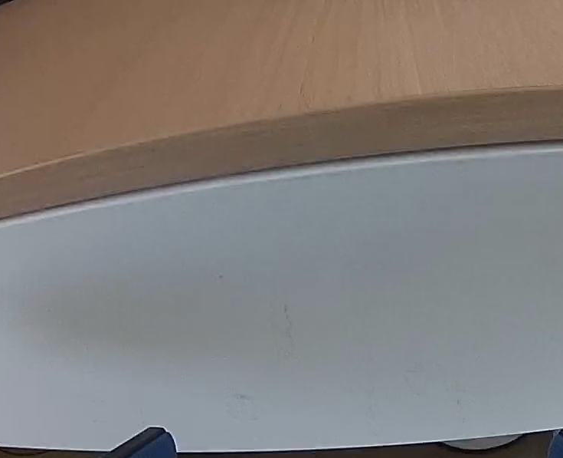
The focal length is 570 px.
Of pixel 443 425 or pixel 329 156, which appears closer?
pixel 329 156

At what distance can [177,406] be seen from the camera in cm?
25.0

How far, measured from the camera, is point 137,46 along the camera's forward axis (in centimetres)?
26.0

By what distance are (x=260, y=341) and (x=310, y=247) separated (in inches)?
2.02

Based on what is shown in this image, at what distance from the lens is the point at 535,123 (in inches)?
5.75

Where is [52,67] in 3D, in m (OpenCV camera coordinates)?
(-0.123, -0.087, 0.281)

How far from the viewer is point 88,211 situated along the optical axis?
18.3 centimetres

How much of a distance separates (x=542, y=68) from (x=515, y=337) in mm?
100

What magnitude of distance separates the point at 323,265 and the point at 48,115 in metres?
0.130

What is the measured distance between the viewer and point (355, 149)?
160 millimetres

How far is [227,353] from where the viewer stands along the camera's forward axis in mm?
220

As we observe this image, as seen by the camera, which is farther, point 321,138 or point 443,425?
point 443,425

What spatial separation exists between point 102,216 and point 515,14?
166mm

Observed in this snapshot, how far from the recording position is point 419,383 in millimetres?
221

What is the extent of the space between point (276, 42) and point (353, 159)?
0.254ft

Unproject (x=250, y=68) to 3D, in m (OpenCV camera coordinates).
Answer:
(-0.012, -0.057, 0.198)

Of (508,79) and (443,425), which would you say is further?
(443,425)

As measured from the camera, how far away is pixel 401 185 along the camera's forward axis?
16.3cm

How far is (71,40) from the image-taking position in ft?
1.045

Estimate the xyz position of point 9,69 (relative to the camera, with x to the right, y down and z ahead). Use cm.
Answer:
(-16.8, -10.1, 31.5)

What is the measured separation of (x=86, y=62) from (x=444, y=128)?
18.9cm
